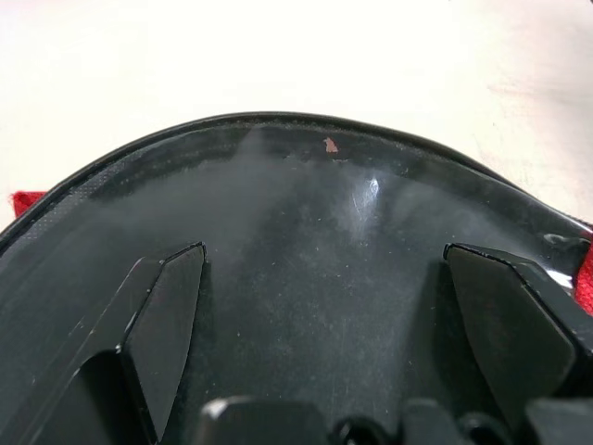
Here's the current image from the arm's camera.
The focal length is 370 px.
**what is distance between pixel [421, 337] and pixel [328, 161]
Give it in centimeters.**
6.8 centimeters.

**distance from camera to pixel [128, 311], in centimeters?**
6.3 centimeters.

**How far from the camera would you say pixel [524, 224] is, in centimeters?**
11.0 centimeters.

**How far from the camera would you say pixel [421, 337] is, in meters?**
0.094 meters.

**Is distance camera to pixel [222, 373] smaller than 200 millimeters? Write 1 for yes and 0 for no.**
1

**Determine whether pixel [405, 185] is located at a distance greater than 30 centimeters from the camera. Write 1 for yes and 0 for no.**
0

